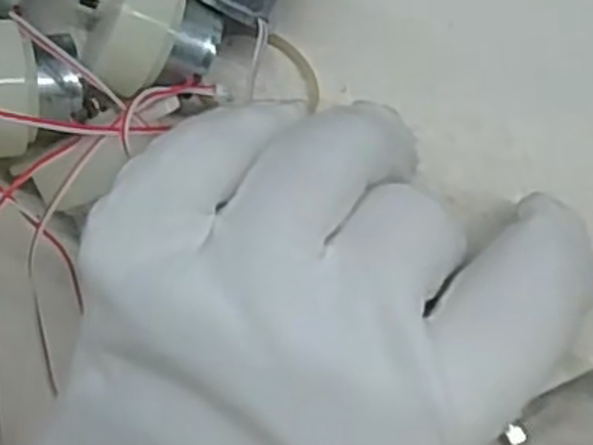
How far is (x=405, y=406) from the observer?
0.575ft

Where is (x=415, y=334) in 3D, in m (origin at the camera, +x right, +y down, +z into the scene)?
(0.021, 0.020, 0.180)

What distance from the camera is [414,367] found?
17.7 centimetres

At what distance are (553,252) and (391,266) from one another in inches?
1.59

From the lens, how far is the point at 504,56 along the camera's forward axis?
239mm

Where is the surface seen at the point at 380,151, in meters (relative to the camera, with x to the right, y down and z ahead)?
(0.017, -0.016, 0.204)

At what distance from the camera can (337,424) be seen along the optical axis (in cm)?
17.1

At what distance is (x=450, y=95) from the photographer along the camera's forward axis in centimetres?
23.6

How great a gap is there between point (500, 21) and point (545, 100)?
0.023m

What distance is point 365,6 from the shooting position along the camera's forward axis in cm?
23.4

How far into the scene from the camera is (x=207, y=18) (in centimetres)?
20.5

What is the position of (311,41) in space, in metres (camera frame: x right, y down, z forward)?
(0.003, -0.046, 0.230)

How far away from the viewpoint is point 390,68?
0.235m

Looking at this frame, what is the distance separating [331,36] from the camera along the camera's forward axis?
232mm
